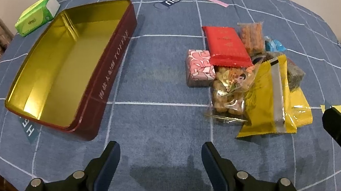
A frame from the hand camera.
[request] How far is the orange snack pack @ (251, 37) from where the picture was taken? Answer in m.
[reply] 0.208 m
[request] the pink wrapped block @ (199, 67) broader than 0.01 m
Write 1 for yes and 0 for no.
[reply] 1
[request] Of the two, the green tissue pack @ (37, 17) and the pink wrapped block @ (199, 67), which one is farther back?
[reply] the green tissue pack
